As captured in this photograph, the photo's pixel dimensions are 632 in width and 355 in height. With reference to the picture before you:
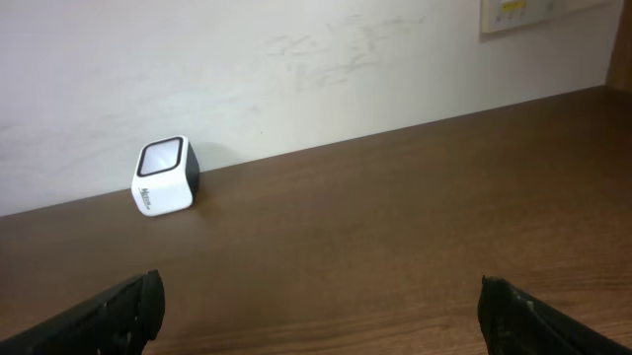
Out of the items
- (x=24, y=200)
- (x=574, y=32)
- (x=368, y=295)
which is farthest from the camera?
(x=24, y=200)

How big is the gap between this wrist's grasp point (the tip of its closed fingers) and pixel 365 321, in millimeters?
210

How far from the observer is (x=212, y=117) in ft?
1.974

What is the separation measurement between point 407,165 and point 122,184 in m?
0.560

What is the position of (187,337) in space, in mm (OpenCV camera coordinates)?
(-120, 154, 303)

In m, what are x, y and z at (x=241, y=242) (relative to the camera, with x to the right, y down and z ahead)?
(-0.093, 0.086, 0.418)

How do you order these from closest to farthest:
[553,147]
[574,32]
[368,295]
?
[368,295], [553,147], [574,32]

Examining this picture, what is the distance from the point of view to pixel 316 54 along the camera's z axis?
22.09 inches

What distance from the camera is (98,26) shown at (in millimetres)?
520

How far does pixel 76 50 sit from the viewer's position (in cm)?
53.5

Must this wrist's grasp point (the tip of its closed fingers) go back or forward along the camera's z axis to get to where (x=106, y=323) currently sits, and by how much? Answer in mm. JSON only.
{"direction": "back", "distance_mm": 22}

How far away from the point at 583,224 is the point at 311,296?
28.4 cm

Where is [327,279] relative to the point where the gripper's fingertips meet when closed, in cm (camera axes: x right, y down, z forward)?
(1.5, 7.1, 23.5)

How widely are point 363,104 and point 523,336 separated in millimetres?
562

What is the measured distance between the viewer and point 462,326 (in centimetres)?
25.5

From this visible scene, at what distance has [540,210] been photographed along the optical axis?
35.2 centimetres

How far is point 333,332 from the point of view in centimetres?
27.5

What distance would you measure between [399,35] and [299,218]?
365 mm

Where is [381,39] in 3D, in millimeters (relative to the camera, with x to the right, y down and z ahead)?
(119, -238, 556)

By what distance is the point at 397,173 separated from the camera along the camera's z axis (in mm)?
488

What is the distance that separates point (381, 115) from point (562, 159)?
0.295 meters

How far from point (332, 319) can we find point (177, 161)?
0.376 meters

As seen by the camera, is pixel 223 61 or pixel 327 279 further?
pixel 223 61

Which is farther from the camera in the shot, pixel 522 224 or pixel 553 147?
pixel 553 147

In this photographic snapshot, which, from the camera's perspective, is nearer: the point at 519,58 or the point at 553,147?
the point at 553,147

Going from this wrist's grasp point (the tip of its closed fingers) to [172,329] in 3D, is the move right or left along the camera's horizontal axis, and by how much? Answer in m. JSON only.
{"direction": "left", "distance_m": 0.140}

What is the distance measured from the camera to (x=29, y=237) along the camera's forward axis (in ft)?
1.837
